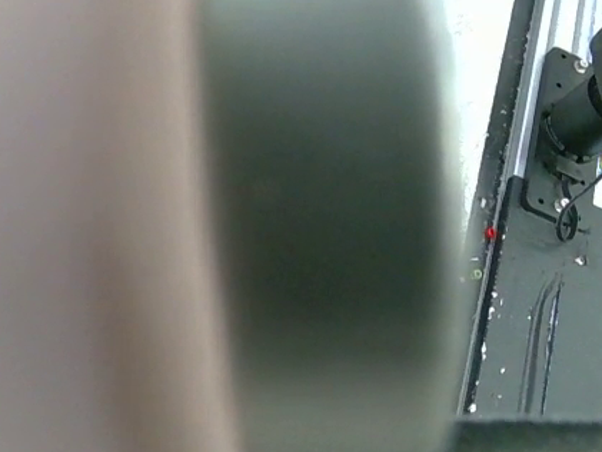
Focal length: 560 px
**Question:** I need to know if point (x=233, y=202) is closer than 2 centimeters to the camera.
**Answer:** No

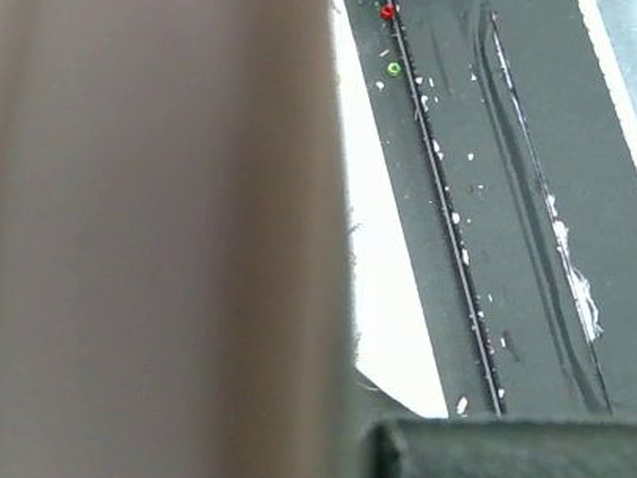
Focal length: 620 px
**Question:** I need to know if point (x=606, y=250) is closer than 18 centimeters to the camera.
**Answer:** No

